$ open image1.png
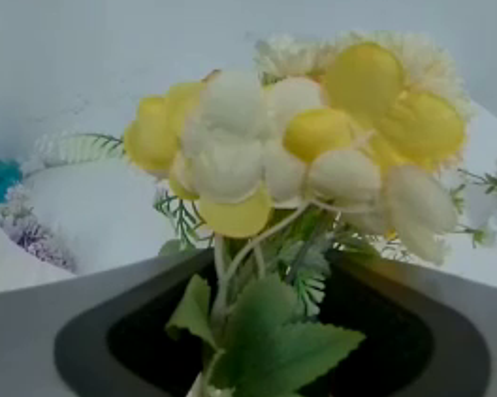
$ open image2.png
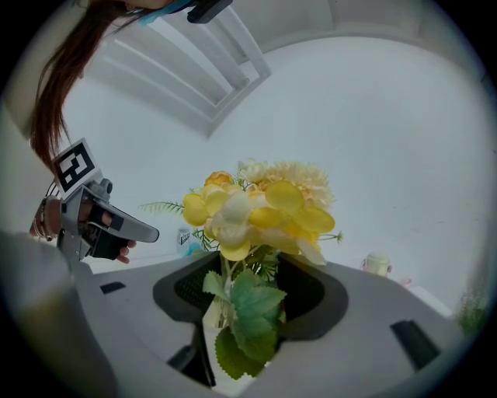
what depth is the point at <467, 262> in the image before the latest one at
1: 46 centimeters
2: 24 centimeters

2

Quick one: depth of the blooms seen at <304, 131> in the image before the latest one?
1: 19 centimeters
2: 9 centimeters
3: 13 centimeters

2

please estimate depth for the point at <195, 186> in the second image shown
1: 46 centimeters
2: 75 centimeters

2

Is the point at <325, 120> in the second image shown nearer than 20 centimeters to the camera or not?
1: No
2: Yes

1

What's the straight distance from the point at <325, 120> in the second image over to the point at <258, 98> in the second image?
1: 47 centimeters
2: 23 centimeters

1

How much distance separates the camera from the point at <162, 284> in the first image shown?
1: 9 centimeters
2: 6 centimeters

1

